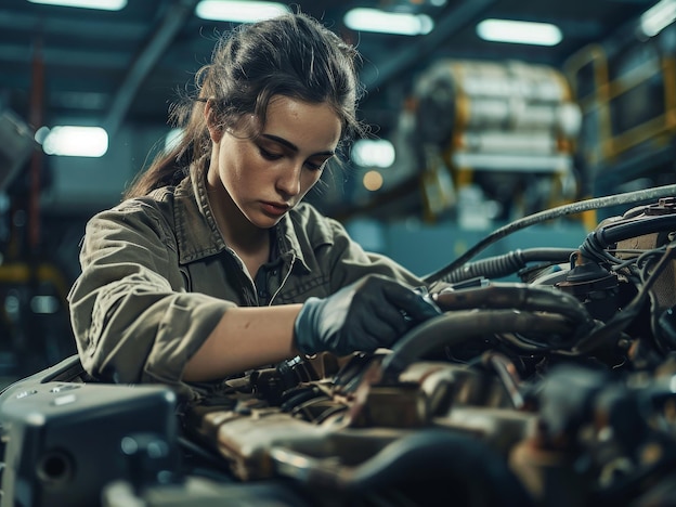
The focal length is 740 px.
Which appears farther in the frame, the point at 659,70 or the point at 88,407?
the point at 659,70

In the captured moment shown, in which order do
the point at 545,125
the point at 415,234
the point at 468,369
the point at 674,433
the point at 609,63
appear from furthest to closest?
the point at 609,63 → the point at 545,125 → the point at 415,234 → the point at 468,369 → the point at 674,433

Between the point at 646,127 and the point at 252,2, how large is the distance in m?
3.41

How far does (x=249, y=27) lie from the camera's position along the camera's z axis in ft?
5.10

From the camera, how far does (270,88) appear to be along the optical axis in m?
1.40

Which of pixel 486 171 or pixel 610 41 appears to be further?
pixel 610 41

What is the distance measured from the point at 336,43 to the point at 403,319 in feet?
2.90

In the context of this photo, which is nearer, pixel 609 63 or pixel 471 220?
pixel 471 220

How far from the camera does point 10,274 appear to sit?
5070mm

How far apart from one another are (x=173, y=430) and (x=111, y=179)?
9966mm

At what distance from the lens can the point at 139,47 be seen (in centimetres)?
740

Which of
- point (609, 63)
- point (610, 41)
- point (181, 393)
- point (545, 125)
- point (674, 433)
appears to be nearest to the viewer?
point (674, 433)

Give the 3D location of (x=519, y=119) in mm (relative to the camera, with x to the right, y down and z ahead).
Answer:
(1254, -925, 5117)

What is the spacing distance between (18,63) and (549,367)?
26.7 feet

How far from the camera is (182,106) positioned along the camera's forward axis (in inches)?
66.6

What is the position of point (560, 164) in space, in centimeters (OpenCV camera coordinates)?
(159, -64, 530)

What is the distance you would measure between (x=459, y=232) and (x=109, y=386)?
3.30 metres

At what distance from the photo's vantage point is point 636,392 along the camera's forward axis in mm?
501

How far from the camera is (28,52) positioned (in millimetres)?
7523

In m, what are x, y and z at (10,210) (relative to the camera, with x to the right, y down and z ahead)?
(-2.21, -0.29, 5.00)

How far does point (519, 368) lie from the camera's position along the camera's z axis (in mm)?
961

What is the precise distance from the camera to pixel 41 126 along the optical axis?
18.7 ft

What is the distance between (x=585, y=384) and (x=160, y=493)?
12.3 inches
